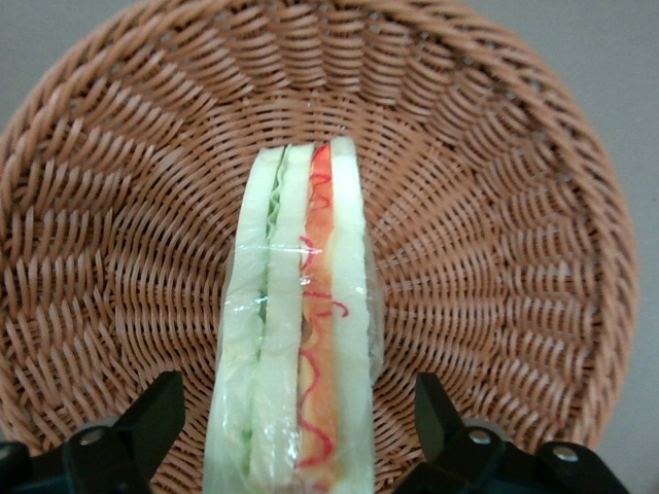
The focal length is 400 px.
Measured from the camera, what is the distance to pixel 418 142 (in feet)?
0.67

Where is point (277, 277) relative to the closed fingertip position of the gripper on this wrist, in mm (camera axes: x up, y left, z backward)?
(44, 7, 24)

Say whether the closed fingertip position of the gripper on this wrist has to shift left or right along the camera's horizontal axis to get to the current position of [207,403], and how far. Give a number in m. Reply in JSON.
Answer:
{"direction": "left", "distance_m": 0.059}

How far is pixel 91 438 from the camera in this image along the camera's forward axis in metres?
0.10

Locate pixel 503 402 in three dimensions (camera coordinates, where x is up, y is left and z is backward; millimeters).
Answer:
(-80, -91, -212)

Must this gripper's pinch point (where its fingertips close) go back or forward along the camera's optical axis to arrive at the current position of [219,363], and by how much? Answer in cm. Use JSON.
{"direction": "back", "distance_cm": 3.8}

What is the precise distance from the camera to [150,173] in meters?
0.21

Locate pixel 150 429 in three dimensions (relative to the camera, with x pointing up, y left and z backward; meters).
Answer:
(-0.055, 0.056, -0.122)

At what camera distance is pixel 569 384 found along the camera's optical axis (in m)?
0.19

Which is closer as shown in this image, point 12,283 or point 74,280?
point 12,283

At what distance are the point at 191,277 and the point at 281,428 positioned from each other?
12.4 centimetres

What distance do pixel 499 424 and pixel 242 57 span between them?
222 mm

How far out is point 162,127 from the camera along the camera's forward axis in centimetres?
19.6

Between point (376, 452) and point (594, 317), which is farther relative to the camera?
point (376, 452)

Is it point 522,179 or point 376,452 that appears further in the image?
point 376,452

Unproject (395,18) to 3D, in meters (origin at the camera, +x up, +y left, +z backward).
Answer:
(0.093, -0.025, -0.157)

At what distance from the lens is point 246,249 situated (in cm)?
14.8

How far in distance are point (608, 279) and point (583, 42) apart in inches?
5.20

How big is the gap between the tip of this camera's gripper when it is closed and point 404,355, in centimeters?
7.8

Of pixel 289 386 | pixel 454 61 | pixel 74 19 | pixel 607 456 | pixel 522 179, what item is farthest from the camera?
pixel 607 456

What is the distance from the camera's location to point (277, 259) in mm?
143

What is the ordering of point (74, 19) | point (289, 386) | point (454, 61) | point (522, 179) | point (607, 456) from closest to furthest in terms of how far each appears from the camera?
point (289, 386)
point (454, 61)
point (522, 179)
point (74, 19)
point (607, 456)

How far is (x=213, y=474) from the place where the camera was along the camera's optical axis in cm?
11.1

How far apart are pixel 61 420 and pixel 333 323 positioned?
15.9 cm

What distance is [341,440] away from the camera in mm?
114

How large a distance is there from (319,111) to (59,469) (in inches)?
6.81

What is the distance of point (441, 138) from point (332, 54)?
6.8 centimetres
